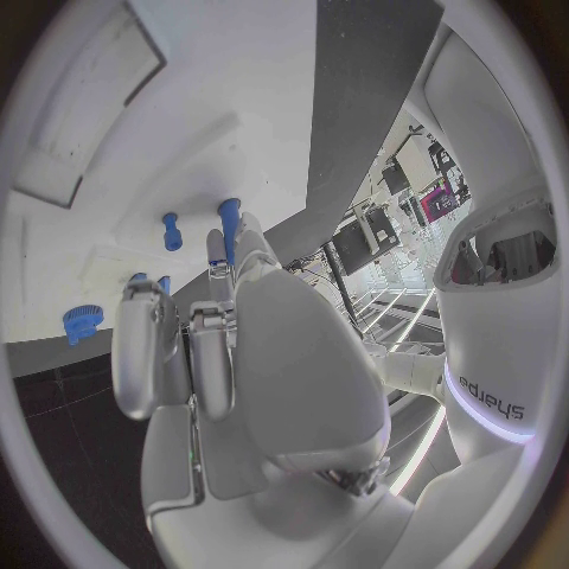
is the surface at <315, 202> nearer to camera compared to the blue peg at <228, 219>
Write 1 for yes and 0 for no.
0
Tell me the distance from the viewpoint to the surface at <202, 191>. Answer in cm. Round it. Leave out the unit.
10
